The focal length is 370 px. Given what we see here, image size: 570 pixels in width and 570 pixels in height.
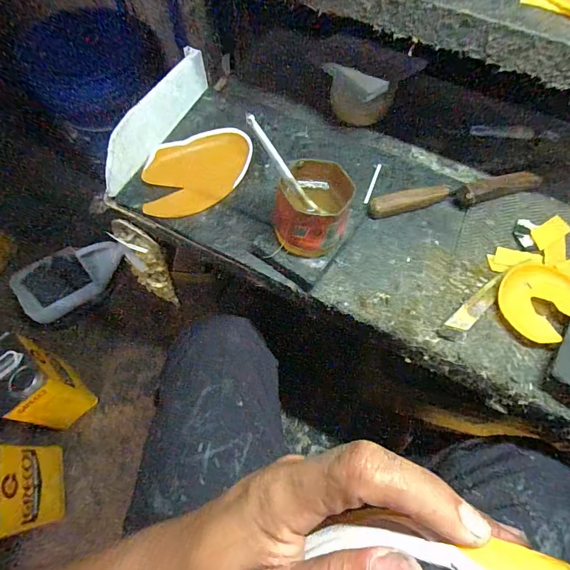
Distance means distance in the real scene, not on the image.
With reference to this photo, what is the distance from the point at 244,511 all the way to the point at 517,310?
0.381 meters

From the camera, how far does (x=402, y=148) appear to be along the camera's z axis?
537mm

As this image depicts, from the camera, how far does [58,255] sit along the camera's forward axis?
90.4 cm

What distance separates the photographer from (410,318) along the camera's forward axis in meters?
0.417

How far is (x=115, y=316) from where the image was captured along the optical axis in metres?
1.065

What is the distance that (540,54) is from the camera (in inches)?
13.62

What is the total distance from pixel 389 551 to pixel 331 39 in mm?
574

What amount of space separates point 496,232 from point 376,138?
21.2cm

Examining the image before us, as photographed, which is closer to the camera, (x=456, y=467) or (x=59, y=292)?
(x=456, y=467)

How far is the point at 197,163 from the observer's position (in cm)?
48.0

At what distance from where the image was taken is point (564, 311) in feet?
1.293

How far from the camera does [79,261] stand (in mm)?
911

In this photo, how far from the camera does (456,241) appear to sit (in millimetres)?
464

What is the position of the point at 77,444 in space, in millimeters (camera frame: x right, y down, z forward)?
(-524, 404, 937)

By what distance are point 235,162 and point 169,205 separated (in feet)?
0.342

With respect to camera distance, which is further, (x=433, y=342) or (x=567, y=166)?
(x=567, y=166)

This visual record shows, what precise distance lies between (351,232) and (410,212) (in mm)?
87

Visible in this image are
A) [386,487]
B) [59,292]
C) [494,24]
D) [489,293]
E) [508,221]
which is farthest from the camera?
[59,292]

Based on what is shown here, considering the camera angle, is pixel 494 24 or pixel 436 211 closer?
pixel 494 24

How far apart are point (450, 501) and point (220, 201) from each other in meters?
0.419

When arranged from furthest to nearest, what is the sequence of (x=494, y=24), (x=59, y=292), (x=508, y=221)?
(x=59, y=292) > (x=508, y=221) > (x=494, y=24)

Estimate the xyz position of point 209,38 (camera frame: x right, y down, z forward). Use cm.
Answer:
(-10.6, -34.7, 52.1)

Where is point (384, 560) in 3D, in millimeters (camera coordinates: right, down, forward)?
(35, 96, 130)
